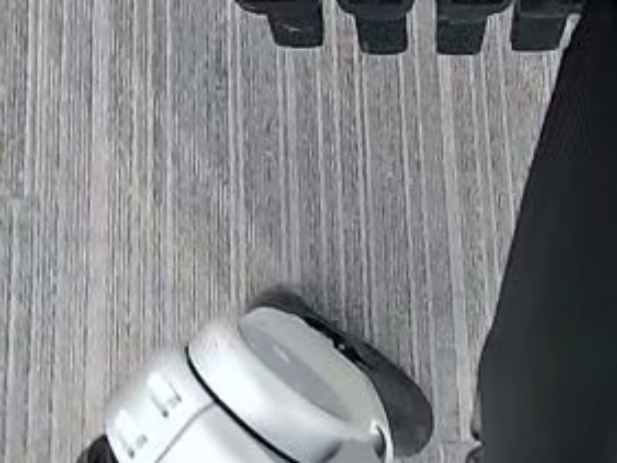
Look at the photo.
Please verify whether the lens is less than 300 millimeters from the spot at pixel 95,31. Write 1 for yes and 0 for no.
0
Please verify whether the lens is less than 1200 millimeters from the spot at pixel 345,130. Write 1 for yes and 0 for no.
1
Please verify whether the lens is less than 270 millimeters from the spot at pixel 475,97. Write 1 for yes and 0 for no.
0
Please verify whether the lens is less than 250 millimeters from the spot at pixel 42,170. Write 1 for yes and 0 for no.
0
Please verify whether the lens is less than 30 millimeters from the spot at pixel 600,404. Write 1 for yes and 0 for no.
0
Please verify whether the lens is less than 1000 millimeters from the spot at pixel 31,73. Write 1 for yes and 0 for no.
1
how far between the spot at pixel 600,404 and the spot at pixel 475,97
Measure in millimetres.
approximately 600 millimeters
